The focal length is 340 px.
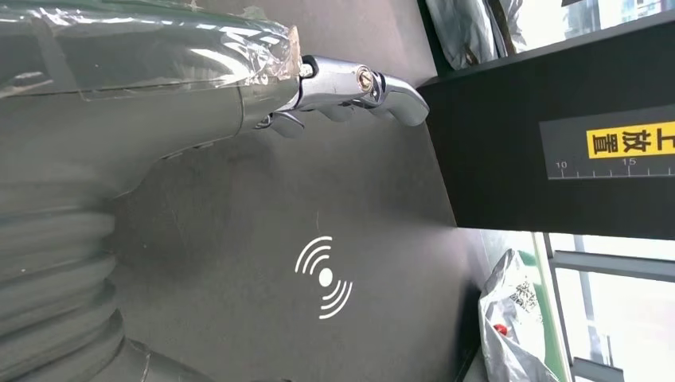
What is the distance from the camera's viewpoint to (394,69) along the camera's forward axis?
234mm

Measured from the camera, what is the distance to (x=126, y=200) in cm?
11.9

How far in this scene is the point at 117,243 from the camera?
0.117 metres
